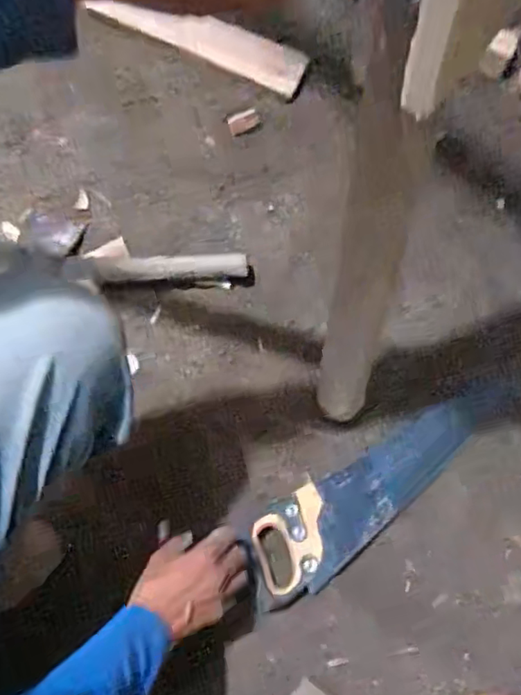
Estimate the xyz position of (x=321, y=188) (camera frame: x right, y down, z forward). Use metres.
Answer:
(0.093, -0.221, 0.860)

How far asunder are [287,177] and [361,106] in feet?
0.507

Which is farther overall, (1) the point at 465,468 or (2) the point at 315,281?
(2) the point at 315,281

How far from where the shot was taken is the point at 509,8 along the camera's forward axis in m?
0.906

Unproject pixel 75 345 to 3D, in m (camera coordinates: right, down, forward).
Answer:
(-0.133, 0.003, 0.424)

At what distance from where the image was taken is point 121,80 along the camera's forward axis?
0.871 meters

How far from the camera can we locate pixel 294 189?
2.816 ft

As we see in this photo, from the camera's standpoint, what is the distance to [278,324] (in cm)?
78.5

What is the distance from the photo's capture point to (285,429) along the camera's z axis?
0.737 meters

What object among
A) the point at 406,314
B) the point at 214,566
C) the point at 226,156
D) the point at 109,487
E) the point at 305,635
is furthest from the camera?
the point at 226,156

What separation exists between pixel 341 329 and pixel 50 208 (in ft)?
1.412

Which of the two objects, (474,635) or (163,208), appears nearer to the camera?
(474,635)

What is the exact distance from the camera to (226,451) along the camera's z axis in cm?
72.4

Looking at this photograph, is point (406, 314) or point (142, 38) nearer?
point (406, 314)

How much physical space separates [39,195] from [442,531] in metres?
0.714

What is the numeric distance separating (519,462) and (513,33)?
2.115 feet

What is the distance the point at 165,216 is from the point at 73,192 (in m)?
0.127

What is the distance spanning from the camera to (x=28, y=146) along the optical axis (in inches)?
33.71

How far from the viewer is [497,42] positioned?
90.8cm

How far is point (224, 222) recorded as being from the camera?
0.841m

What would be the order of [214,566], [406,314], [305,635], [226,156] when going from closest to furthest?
[214,566], [305,635], [406,314], [226,156]

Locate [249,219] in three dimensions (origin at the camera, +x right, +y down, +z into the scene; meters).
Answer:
(-0.012, -0.172, 0.842)

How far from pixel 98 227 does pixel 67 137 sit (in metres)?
0.132
